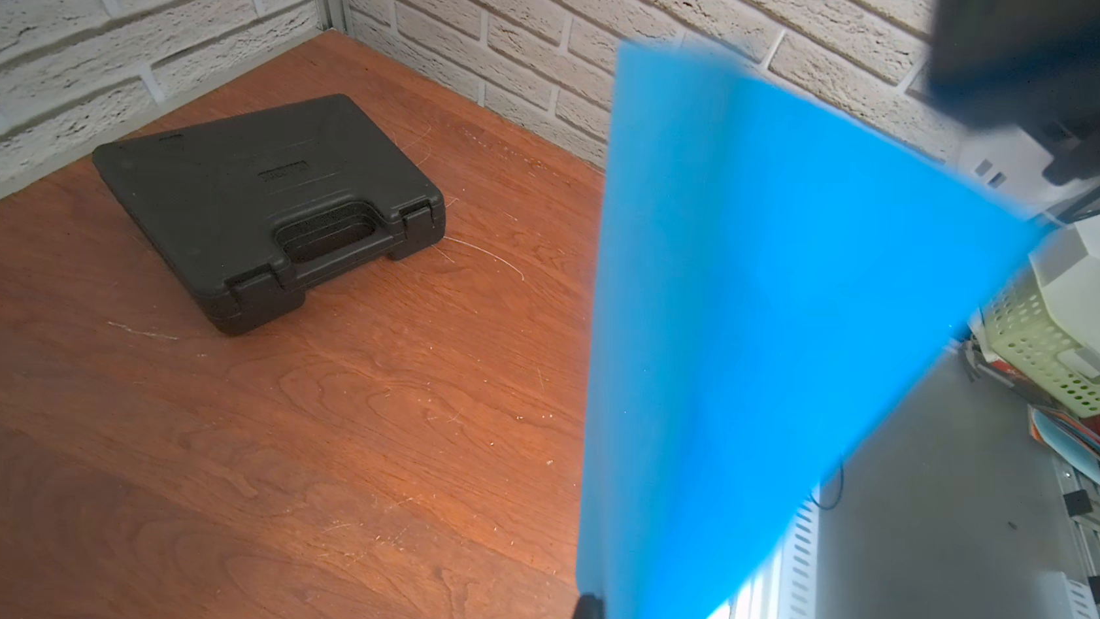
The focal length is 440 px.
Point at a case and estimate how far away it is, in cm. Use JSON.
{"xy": [263, 203], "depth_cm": 40.2}
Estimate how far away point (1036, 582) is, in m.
0.536
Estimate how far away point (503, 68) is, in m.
0.667
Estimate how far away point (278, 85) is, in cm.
57.7
